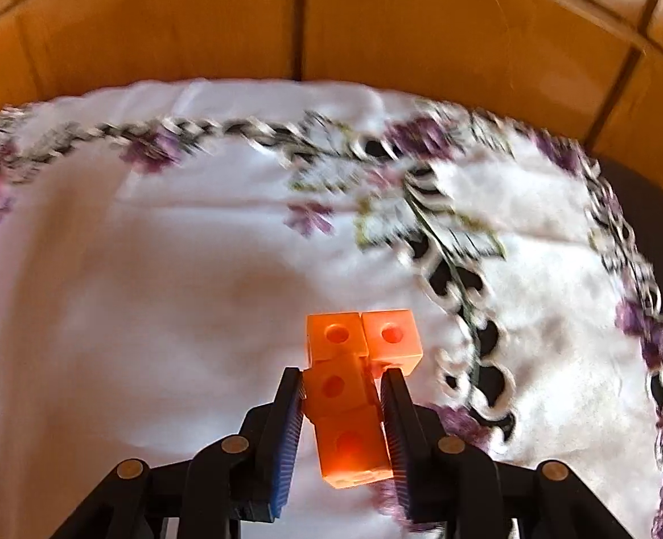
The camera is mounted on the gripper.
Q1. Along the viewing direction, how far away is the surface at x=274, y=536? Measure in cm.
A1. It's roughly 10.9 cm from the lens.

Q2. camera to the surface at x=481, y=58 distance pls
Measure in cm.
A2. 30.1 cm.

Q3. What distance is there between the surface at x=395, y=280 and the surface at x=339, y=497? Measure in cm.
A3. About 11.2 cm apart.

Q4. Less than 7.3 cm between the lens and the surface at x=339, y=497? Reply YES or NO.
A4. NO

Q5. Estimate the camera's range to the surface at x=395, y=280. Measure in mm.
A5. Maybe 185 mm.

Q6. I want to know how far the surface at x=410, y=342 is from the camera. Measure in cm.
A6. About 11.5 cm.

